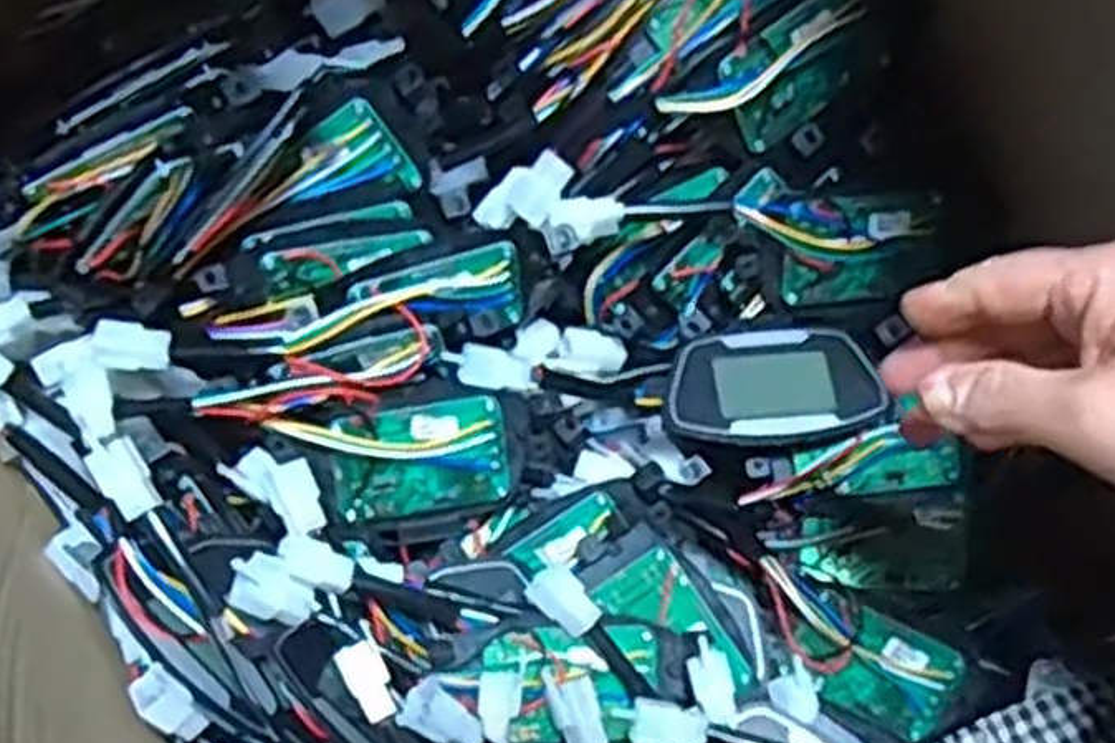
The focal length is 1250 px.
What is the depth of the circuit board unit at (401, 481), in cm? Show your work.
Endpoints: (317, 478), (516, 447)
Actual size ~ 8.9 cm
Apparent size = sqrt((516 - 317)**2 + (478 - 447)**2) = 201 px
Depth = focal length * actual size / apparent size = 1250 * 8.9 / 201 = 55.3 cm
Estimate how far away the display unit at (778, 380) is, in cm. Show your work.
Endpoints: (666, 402), (888, 390)
Actual size ~ 10.4 cm
Apparent size = sqrt((888 - 666)**2 + (402 - 390)**2) = 222 px
Depth = focal length * actual size / apparent size = 1250 * 10.4 / 222 = 58.6 cm
